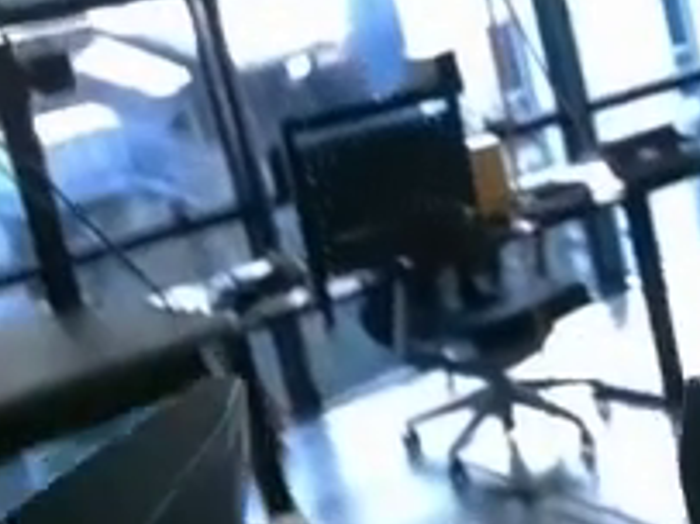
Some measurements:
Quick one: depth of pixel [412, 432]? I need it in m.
~3.959 metres
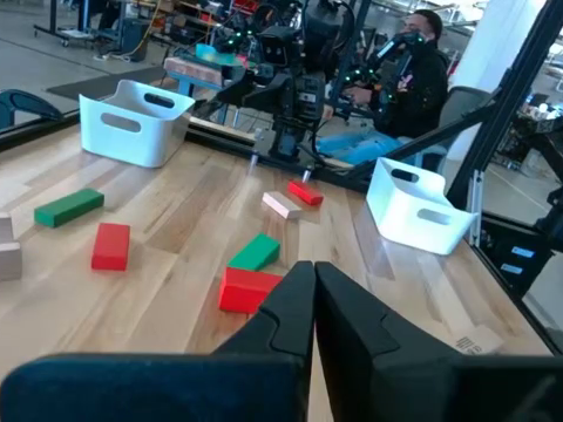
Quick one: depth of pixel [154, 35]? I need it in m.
~4.872 metres
